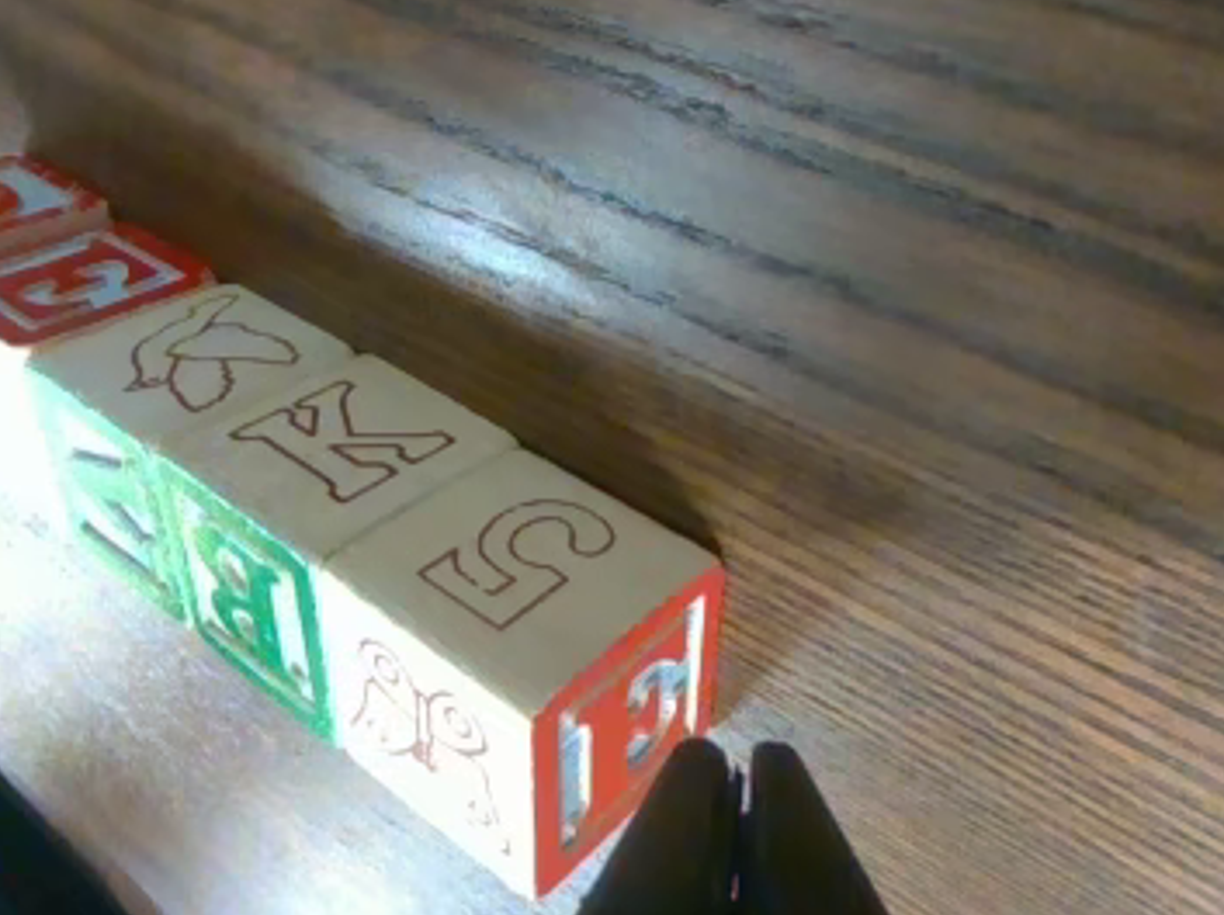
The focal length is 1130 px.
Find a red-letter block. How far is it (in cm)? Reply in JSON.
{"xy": [518, 611], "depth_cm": 11.2}
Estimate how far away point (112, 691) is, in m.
0.28
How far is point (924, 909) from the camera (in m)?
0.13
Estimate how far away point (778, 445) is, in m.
0.11
